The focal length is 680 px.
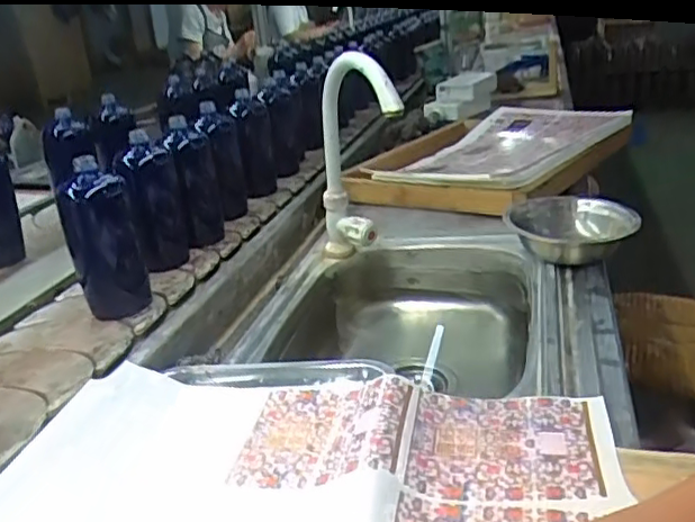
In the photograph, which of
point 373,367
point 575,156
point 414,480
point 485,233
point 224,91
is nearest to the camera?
point 414,480

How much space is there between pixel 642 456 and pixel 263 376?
1.117ft

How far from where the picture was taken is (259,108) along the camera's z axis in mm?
1299

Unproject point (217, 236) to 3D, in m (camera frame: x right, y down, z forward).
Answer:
(-0.208, -0.039, 1.084)

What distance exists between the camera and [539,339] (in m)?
0.686

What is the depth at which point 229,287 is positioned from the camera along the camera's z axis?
0.916 m

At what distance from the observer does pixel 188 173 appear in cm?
103.7

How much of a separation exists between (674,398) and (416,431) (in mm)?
662

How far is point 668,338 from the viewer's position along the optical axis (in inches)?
44.85

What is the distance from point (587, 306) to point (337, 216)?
0.387m

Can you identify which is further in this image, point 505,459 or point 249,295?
point 249,295

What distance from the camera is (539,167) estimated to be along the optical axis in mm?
1141

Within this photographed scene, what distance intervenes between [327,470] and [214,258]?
50.8 centimetres

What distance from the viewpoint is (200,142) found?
103.3 cm

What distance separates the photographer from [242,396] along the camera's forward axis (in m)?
0.663

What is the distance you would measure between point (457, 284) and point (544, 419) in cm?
45.7

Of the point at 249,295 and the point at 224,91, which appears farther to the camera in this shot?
the point at 224,91

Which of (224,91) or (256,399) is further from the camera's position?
(224,91)

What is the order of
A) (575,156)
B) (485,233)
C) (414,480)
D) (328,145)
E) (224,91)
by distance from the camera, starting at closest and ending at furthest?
(414,480)
(328,145)
(485,233)
(575,156)
(224,91)

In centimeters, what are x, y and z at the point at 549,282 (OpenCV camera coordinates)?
(24.3, 2.6, 81.7)

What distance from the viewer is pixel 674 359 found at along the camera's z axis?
1.102m

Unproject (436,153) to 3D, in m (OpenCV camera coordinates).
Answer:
(0.191, -0.229, 1.446)

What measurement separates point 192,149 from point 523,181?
1.711 ft
